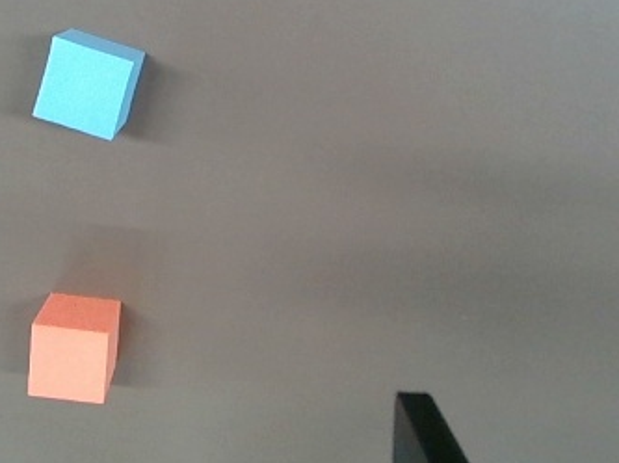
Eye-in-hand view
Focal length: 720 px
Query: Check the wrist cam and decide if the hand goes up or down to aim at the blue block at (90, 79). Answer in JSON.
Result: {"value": "up"}
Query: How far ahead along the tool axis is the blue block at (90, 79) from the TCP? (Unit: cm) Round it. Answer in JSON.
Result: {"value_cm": 35}
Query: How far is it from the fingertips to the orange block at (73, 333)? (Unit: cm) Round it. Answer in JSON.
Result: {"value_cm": 42}
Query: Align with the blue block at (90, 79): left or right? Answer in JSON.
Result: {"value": "left"}
